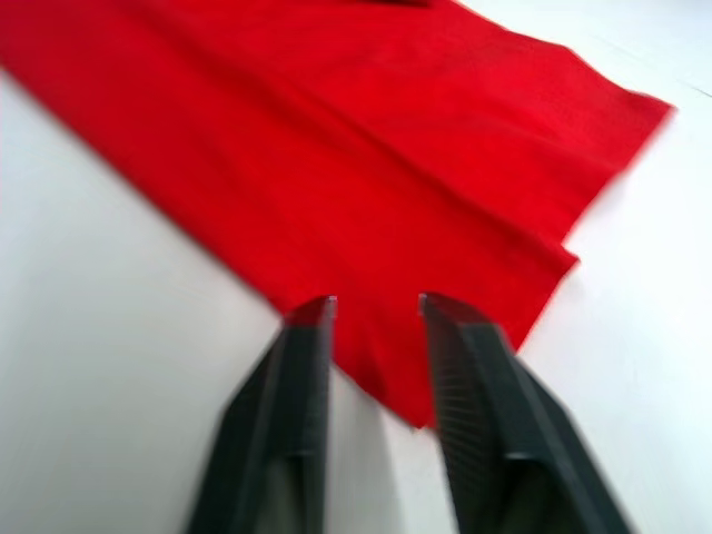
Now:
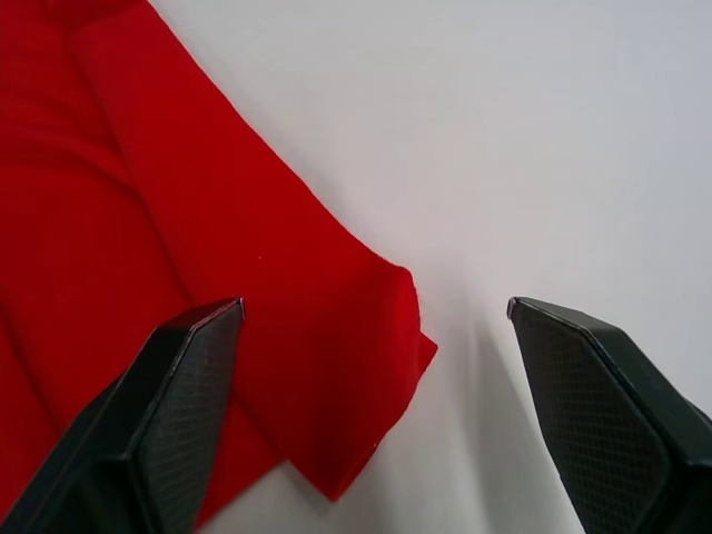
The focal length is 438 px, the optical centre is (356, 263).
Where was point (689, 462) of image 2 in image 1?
on the gripper
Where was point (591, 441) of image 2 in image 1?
on the gripper
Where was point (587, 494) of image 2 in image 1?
on the gripper
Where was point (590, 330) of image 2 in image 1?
on the gripper
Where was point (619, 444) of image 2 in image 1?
on the gripper
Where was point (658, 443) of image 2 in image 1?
on the gripper
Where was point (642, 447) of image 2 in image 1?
on the gripper
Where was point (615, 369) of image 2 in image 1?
on the gripper
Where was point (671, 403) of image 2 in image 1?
on the gripper
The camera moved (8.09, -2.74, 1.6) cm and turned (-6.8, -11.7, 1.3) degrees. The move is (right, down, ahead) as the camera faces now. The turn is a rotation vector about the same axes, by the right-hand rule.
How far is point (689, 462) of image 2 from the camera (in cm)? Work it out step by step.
Match in image 1: it moves with the camera, so can't triangulate
Depth ~ 5.2 cm
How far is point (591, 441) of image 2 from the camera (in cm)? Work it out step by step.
Match in image 1: it moves with the camera, so can't triangulate
Depth ~ 6.8 cm
